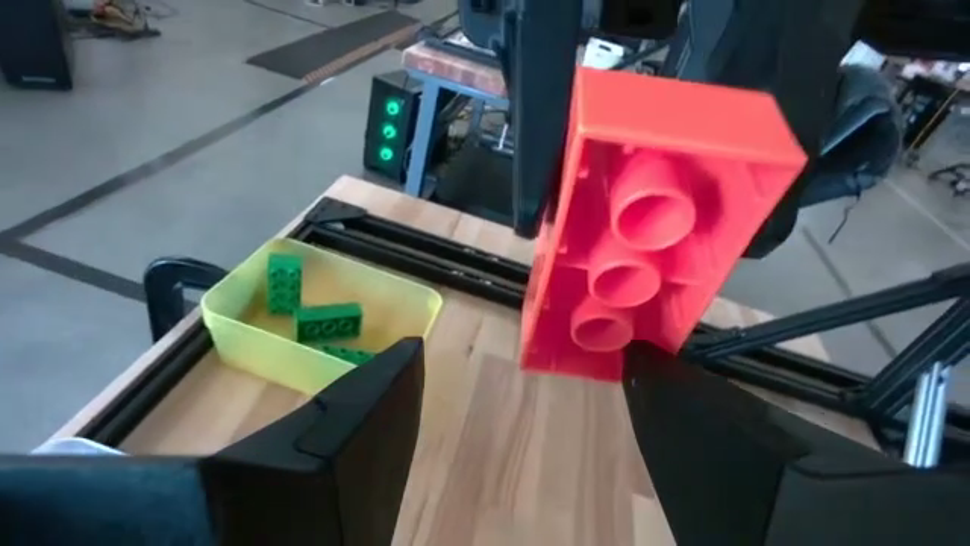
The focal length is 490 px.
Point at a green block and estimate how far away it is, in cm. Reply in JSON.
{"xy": [328, 323], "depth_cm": 47.4}
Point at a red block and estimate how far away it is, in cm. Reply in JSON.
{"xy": [685, 158], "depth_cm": 8.0}
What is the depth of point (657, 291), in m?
0.095
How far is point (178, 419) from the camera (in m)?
0.386
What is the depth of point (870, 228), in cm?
351.0
